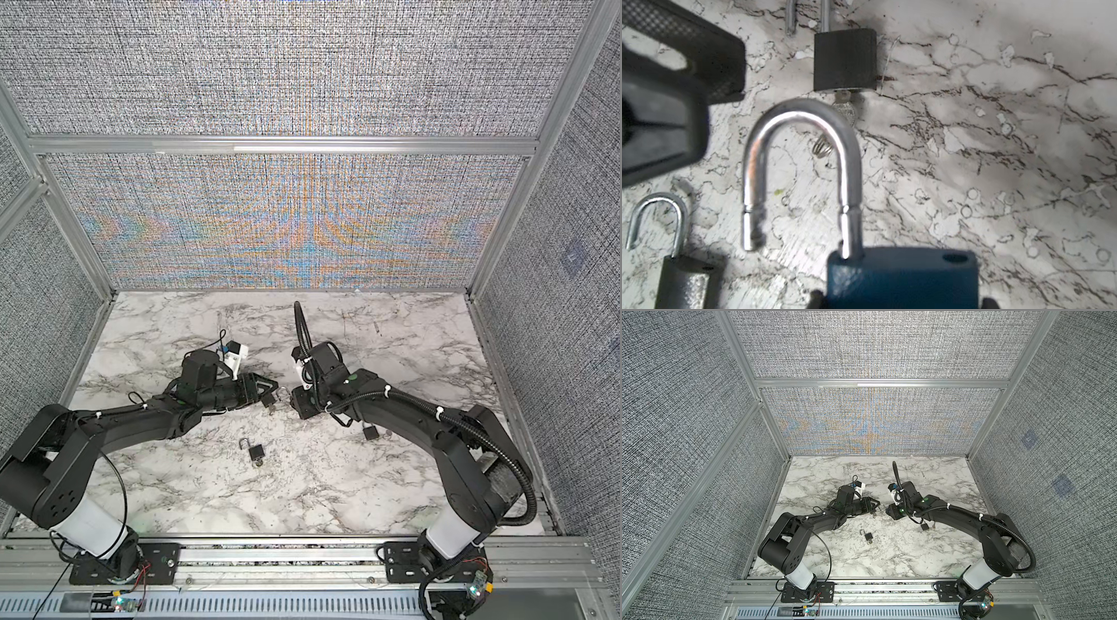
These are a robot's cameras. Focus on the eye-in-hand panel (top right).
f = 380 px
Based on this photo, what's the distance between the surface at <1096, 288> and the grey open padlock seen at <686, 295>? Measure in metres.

0.194 m

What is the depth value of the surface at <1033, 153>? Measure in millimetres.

164 mm

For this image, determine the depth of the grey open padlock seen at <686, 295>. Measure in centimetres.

20.9 cm

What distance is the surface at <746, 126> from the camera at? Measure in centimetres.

21.2 cm

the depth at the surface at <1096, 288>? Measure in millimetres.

158 mm

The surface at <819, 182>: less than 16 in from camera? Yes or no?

Yes

